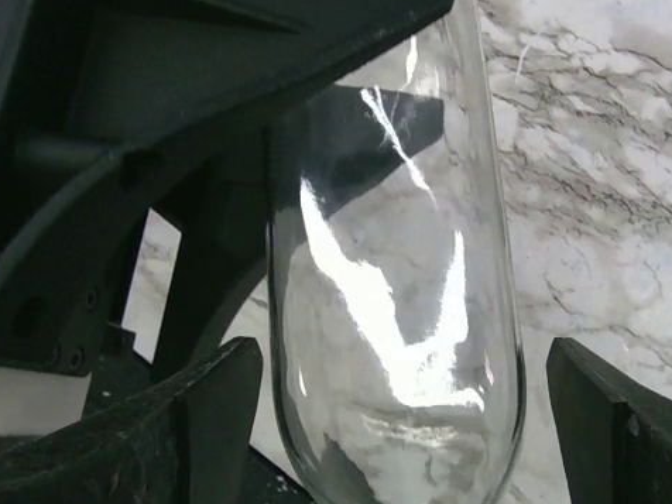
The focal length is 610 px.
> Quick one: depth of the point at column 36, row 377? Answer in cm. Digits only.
15.2
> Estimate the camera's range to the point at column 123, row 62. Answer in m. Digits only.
0.135
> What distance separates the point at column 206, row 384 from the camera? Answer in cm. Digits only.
11.5
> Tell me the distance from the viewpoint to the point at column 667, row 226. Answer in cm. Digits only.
34.1
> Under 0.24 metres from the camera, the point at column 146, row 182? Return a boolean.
true
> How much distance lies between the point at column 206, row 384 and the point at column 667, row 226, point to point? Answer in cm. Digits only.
31.8
